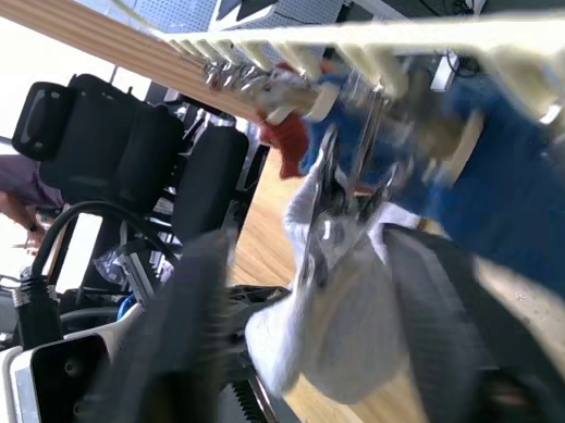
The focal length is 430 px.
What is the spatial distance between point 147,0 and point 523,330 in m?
1.68

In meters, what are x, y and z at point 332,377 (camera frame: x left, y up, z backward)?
(-0.014, -0.047, -0.123)

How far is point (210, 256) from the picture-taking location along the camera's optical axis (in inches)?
3.45

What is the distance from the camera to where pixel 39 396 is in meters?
0.16

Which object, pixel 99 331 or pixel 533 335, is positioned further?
pixel 99 331

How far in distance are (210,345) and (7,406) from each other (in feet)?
0.46

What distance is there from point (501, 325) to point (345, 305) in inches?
2.02

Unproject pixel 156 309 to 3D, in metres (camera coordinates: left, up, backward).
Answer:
(0.022, -0.017, -0.074)

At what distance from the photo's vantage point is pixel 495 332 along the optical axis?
0.221ft

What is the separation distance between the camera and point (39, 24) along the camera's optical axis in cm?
39.3

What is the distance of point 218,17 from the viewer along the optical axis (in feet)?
4.19

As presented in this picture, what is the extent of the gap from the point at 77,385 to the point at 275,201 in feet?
1.71

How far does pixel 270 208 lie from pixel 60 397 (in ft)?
1.74

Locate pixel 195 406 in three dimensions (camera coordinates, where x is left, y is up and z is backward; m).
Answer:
(0.013, -0.029, -0.064)

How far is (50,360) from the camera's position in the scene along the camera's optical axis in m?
0.17

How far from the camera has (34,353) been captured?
0.16 meters

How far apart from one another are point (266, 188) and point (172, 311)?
2.105 feet

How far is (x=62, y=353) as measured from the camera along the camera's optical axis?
6.78 inches

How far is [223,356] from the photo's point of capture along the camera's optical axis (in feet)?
0.25
